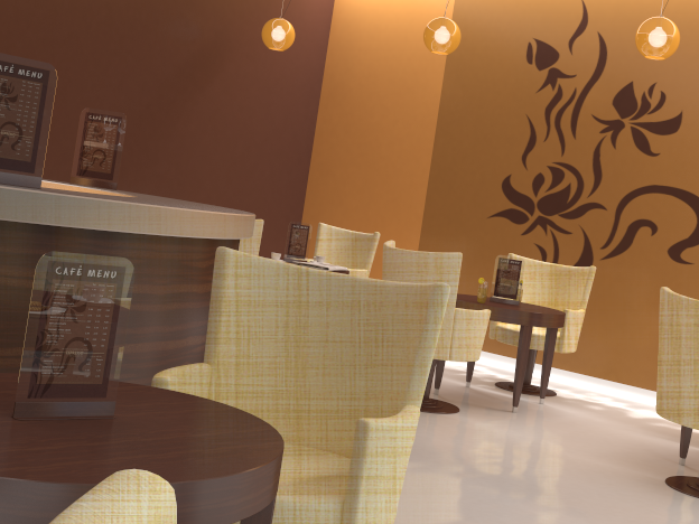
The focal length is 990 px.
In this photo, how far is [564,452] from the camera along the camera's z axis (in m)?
5.60

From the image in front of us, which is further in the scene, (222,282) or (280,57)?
(280,57)

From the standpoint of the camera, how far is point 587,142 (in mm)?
8284

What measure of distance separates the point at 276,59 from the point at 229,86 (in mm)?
686

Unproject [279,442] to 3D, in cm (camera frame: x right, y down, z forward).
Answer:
(-14, 38, 212)

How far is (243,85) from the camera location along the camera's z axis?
30.8ft

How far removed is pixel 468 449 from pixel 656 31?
308 cm

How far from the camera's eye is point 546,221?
27.9ft

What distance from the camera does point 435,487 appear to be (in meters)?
4.52

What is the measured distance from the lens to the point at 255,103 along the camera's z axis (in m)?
9.55

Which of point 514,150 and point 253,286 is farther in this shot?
point 514,150

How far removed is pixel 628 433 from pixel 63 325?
507 cm

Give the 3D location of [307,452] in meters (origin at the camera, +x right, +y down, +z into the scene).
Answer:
(-0.12, 0.55, 2.94)

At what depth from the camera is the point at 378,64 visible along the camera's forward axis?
385 inches

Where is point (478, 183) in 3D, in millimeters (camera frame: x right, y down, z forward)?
(1177, -718, 8957)

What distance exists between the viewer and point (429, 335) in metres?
2.76

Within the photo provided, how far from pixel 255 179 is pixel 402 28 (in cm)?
206

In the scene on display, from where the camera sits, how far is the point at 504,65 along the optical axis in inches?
348

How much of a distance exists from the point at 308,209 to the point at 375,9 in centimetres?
215

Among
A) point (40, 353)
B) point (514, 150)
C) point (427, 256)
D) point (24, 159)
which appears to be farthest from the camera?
point (514, 150)

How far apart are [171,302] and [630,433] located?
3.85 metres

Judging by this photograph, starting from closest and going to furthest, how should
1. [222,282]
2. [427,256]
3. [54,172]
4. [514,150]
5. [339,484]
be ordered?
[339,484] → [222,282] → [427,256] → [54,172] → [514,150]

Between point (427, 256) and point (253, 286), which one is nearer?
point (253, 286)
